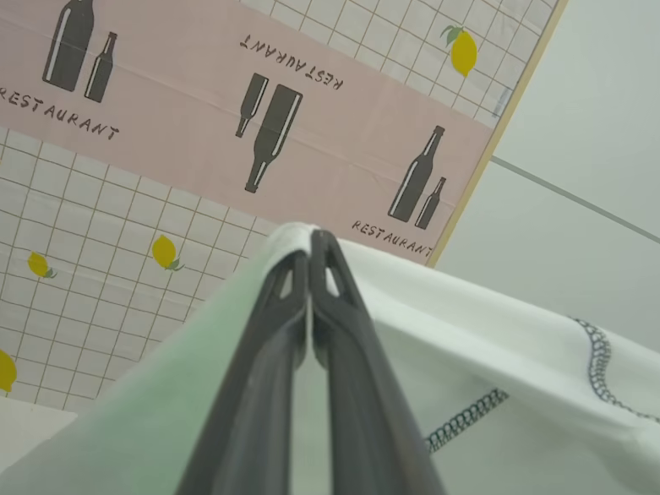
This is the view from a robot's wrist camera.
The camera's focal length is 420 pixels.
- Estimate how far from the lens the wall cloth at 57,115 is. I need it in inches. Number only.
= 21.5
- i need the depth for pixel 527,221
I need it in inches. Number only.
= 40.7
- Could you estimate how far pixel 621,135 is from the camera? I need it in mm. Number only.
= 1041
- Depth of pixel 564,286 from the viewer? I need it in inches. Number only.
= 45.0
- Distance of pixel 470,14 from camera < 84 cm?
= yes
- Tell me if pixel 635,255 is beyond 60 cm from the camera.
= yes
